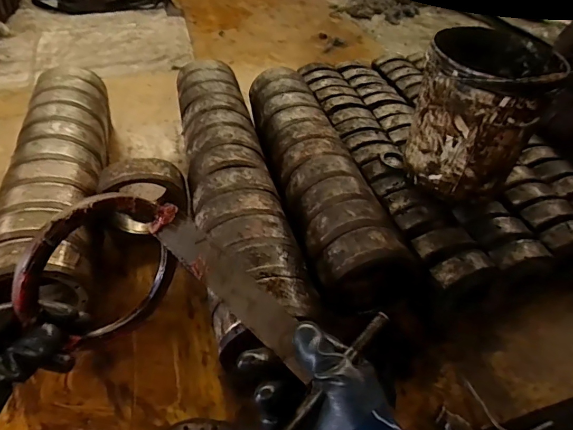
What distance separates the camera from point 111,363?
36.70 inches

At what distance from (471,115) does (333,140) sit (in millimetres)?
399

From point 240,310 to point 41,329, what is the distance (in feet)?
0.562

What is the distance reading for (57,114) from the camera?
3.921ft

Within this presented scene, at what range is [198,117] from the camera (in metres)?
1.245

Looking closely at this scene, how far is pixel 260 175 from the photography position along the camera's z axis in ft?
3.488

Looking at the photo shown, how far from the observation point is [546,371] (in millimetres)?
944

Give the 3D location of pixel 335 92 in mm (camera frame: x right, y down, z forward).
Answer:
(177, -441, 1464)

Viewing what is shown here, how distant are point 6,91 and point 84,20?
797 mm

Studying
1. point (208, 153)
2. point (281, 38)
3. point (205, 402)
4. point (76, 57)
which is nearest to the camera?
point (205, 402)

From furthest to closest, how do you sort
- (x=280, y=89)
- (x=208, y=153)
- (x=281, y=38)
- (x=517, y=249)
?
(x=281, y=38), (x=280, y=89), (x=208, y=153), (x=517, y=249)

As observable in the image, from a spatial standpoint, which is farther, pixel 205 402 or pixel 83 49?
pixel 83 49

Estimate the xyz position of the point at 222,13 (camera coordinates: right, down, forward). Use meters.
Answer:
(-0.386, -1.212, 2.475)

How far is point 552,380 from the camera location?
0.934 metres

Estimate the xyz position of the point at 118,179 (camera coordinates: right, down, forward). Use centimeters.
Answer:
(-41.7, -8.9, 103.2)

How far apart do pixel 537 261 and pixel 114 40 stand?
2.145 m

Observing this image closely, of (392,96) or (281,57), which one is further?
(281,57)

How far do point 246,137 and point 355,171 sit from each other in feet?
1.070

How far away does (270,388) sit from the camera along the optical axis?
0.331 meters

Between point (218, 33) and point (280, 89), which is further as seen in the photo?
point (218, 33)

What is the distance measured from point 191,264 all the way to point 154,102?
1.490 meters

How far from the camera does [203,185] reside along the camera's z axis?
1048 millimetres

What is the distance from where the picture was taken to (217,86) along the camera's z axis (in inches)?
52.98
